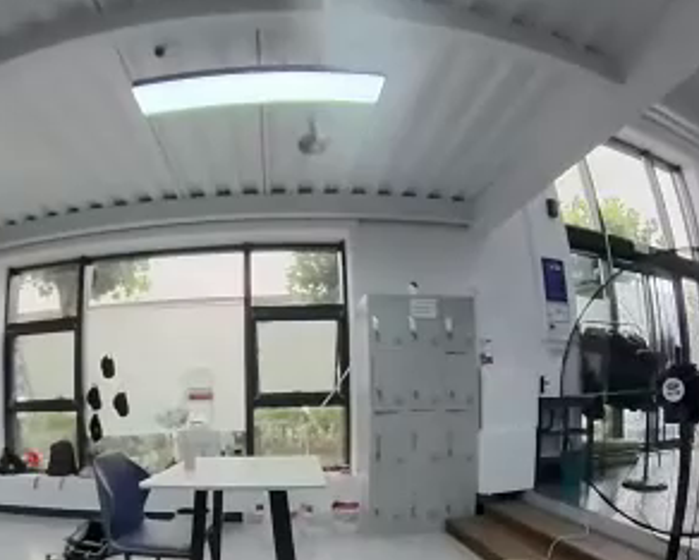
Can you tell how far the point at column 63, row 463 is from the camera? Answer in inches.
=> 102.2 in
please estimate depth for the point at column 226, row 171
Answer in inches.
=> 125.5 in
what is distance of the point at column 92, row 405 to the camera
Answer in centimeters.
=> 300.1 cm
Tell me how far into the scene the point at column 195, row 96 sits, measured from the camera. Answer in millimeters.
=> 1864 mm
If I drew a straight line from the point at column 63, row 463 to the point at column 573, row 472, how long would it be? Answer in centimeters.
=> 518.7 cm
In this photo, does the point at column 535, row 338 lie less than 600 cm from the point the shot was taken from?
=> yep
